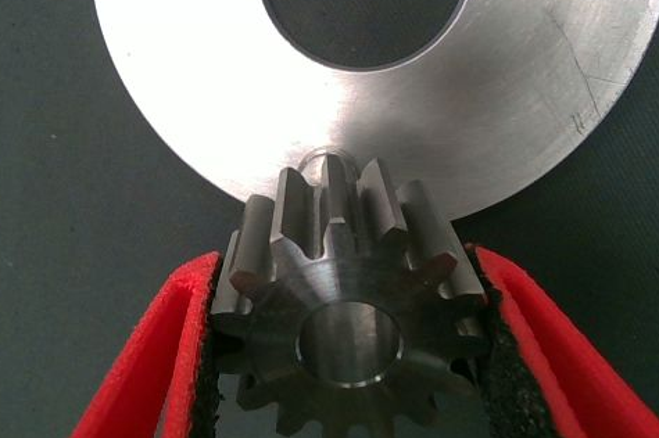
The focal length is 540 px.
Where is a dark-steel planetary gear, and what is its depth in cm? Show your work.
Location: (350, 293)
Edge pixels: (213, 306), (483, 290)
Span in the image = √((483 - 213)² + (306 - 290)²) = 270 px
True span ≈ 3.9 cm
Distance = focal length × true span / span in the image = 540 × 3.9 / 270 = 7.8 cm
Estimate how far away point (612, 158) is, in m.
0.136
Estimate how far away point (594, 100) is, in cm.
12.6
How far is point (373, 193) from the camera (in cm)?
8.8
